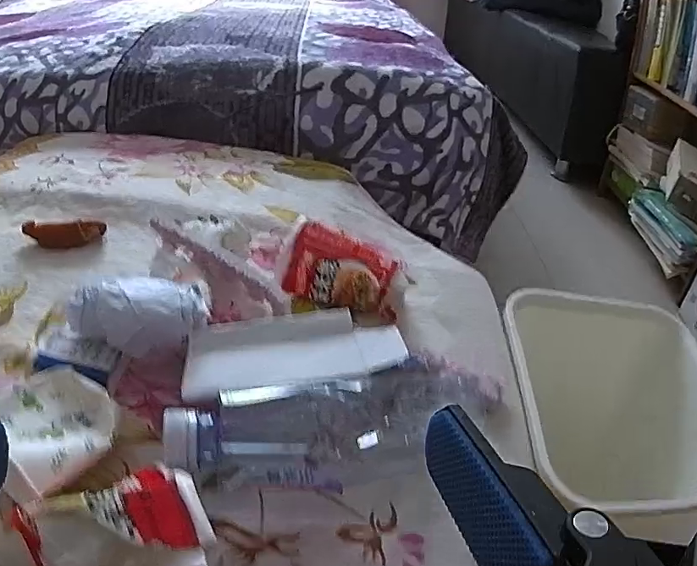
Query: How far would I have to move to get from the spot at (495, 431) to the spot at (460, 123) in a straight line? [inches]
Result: roughly 17.8 in
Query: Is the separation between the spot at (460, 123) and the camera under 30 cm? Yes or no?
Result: no
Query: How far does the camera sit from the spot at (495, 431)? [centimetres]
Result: roughly 33.1 cm
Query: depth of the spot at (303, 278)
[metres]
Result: roughly 0.395 m
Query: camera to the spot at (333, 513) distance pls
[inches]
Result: roughly 10.5 in
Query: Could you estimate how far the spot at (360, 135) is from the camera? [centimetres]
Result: roughly 66.2 cm
